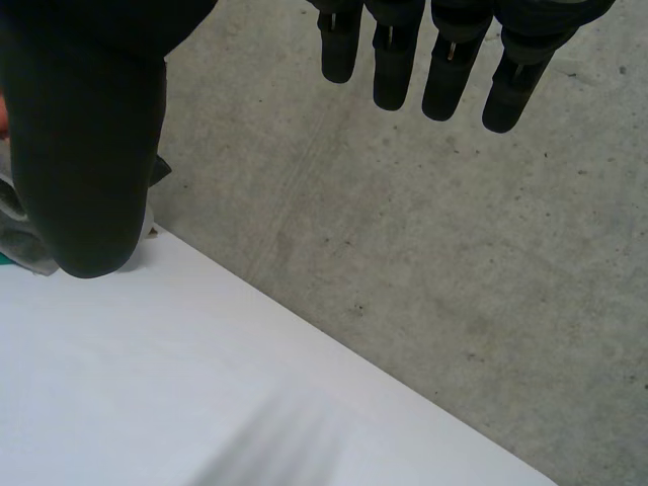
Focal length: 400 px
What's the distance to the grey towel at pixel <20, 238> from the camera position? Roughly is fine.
475 mm

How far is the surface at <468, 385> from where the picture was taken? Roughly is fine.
673 mm

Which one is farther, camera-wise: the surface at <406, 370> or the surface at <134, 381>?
the surface at <406, 370>

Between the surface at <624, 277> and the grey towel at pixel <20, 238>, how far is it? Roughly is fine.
828 mm

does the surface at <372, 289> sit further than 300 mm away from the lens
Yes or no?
yes

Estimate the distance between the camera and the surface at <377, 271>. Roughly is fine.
704 mm

